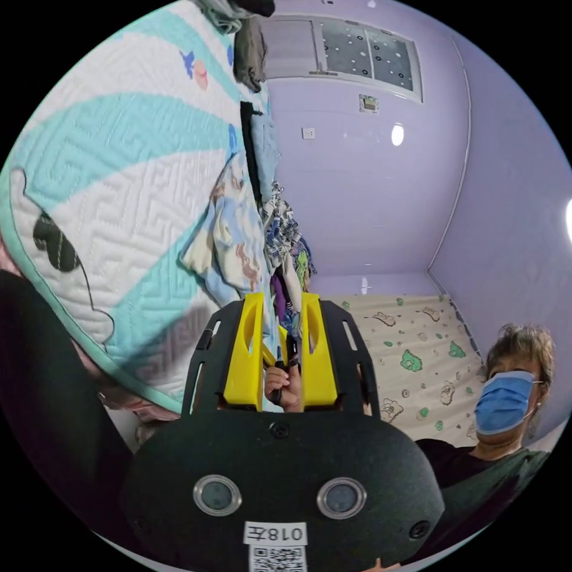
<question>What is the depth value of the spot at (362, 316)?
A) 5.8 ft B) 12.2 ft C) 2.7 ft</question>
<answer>A) 5.8 ft</answer>
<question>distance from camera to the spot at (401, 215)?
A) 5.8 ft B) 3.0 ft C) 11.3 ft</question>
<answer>A) 5.8 ft</answer>
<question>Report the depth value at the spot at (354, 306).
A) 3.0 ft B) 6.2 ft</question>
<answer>B) 6.2 ft</answer>
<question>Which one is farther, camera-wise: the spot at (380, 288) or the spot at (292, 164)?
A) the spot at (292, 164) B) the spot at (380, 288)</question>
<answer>B) the spot at (380, 288)</answer>
